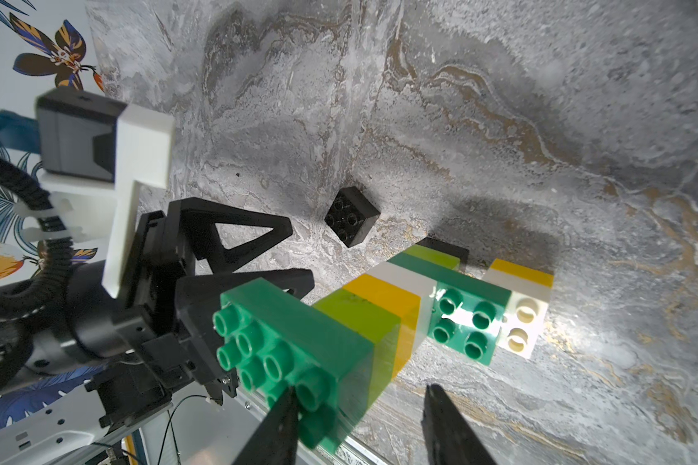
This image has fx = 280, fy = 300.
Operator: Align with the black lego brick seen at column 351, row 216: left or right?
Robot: For the black lego brick seen at column 351, row 216, it's left.
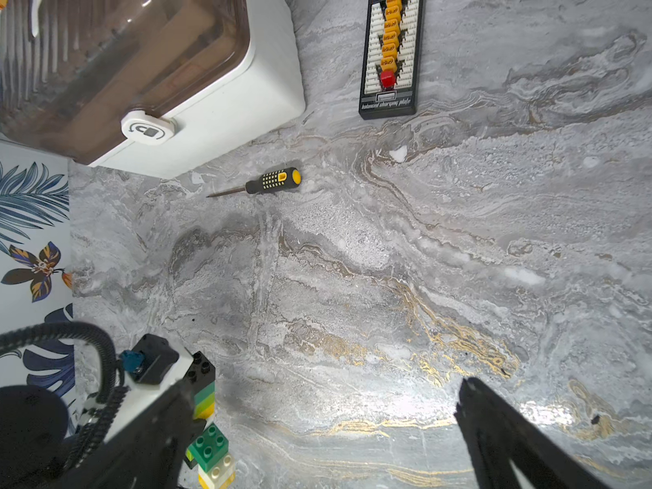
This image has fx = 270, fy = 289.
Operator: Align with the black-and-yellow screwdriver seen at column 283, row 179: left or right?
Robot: For the black-and-yellow screwdriver, it's left.
